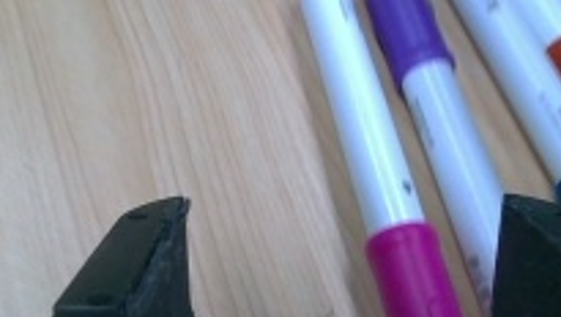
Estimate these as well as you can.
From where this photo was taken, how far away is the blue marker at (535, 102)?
0.160 meters.
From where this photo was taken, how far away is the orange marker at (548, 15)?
0.175 meters.
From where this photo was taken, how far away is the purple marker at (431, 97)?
0.157 meters.
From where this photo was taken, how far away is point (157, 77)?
0.171 meters.
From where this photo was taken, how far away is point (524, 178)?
0.162 meters.
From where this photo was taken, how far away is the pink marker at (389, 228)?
0.136 meters.
